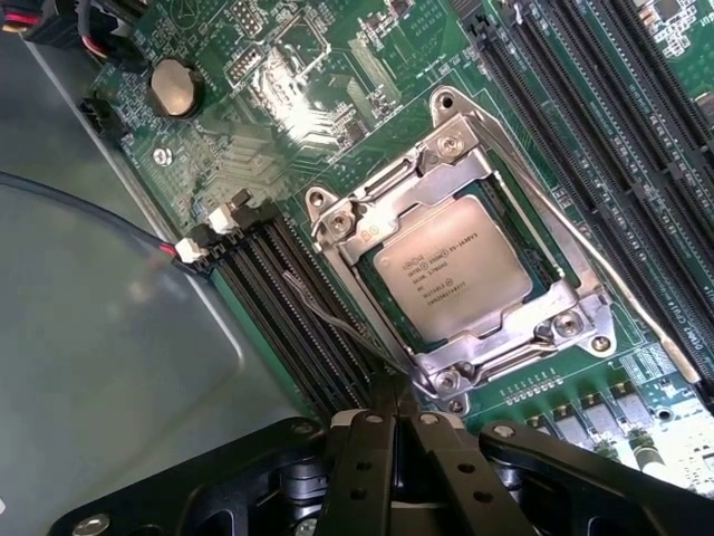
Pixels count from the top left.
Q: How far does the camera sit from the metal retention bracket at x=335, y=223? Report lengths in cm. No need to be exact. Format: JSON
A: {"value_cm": 16}
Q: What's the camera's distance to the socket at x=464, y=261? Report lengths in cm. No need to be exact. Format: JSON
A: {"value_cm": 15}
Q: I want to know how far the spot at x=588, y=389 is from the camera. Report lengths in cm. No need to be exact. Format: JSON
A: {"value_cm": 15}
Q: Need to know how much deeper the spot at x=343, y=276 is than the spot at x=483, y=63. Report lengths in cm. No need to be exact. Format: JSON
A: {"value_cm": 3}
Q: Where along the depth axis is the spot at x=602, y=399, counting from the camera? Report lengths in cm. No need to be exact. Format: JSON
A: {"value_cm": 15}
